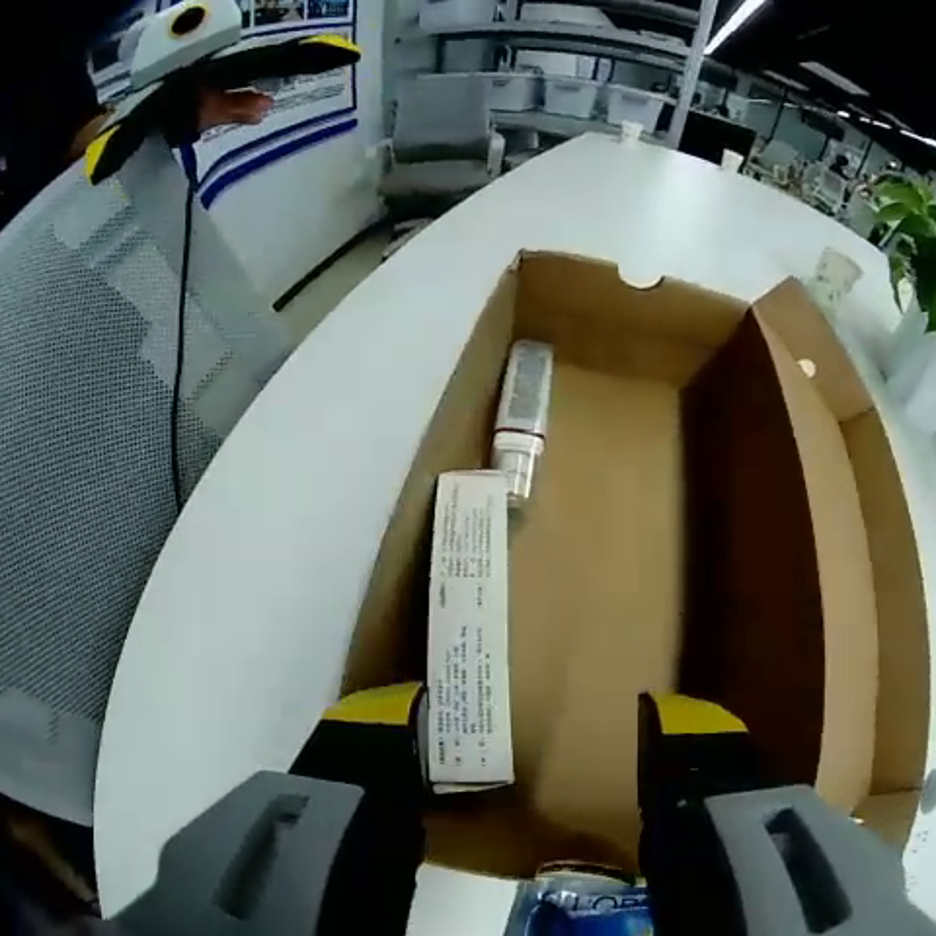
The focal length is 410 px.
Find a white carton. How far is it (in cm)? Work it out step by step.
Location: (467, 644)
Endpoints: (430, 632), (506, 630)
Size in pixels = sqrt((506 - 430)**2 + (632 - 630)**2) = 76 px
Actual size ~ 2.4 cm
Depth = focal length * actual size / size in pixels = 410 * 2.4 / 76 = 12.9 cm
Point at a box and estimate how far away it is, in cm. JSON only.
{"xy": [714, 545], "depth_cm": 21.4}
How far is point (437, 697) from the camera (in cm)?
11.1
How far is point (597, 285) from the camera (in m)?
0.231
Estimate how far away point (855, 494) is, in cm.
23.8
